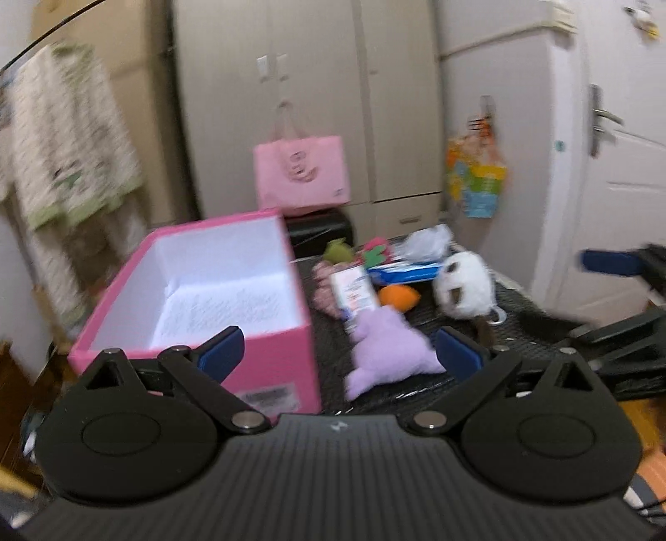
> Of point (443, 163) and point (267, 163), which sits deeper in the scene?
point (443, 163)
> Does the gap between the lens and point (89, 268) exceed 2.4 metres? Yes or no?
no
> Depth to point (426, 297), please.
0.414 metres
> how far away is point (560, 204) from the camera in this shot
0.735 metres
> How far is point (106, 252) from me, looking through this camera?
1.159 metres
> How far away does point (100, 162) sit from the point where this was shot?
0.847 metres
